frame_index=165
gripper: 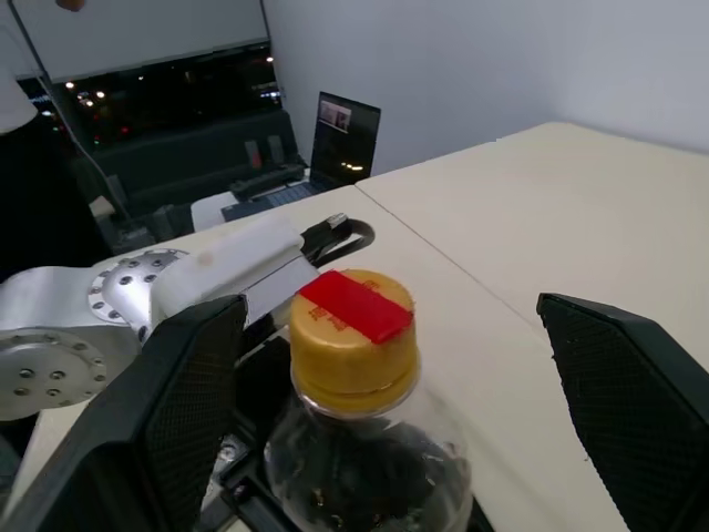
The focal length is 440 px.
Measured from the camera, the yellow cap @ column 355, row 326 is 9.3 cm away.
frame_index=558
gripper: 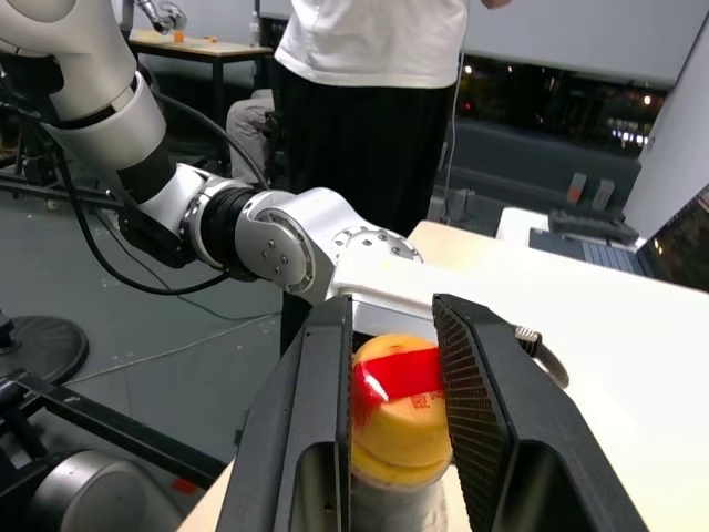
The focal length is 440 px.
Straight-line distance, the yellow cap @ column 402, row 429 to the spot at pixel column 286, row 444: 3.7 cm.
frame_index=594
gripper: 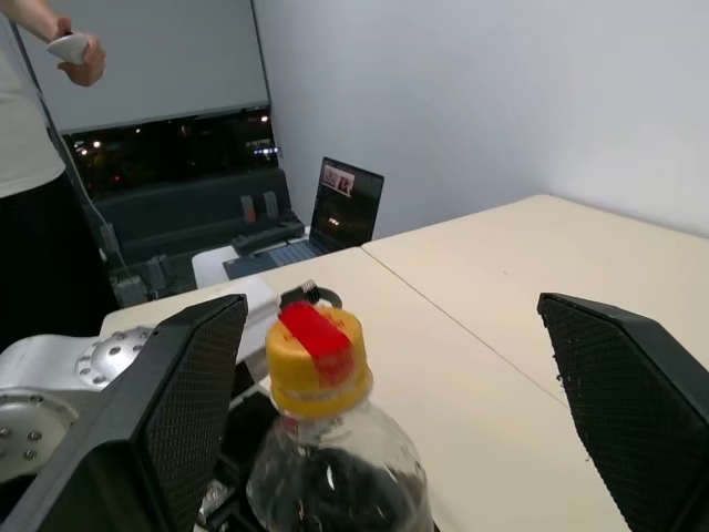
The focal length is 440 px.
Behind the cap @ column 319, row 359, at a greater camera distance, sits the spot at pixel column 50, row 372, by 10.4 cm.
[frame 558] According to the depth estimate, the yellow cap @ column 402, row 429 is 9.0 cm from the camera.
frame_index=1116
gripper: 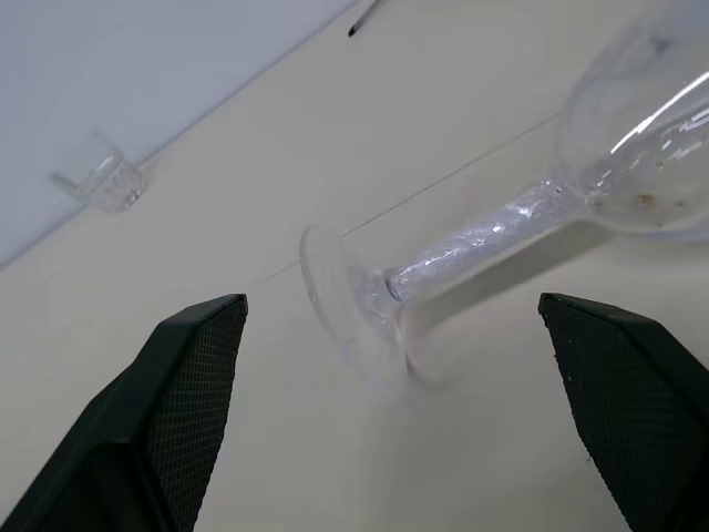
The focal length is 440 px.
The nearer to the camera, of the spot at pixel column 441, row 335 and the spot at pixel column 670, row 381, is the spot at pixel column 670, row 381.
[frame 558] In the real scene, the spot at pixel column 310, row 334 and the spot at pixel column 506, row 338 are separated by 3.4 cm, point to point.
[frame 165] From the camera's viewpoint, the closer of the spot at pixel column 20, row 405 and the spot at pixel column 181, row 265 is the spot at pixel column 181, row 265.
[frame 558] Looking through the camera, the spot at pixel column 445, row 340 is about 8.7 cm away.
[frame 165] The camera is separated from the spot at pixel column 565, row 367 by 9.3 cm.
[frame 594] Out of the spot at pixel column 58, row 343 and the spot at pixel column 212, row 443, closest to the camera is the spot at pixel column 212, row 443.
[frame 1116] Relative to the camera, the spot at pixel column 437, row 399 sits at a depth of 17.7 cm.
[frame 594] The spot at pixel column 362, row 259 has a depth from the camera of 71.0 cm.
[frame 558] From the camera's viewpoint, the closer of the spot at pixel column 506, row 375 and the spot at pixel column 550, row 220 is the spot at pixel column 506, row 375.
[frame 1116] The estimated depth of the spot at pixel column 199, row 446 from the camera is 7.3 cm.
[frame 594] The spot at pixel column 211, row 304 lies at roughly 9.1 cm from the camera.
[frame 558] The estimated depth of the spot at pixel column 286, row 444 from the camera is 6.0 cm.
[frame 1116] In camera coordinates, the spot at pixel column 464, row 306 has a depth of 19.1 cm.
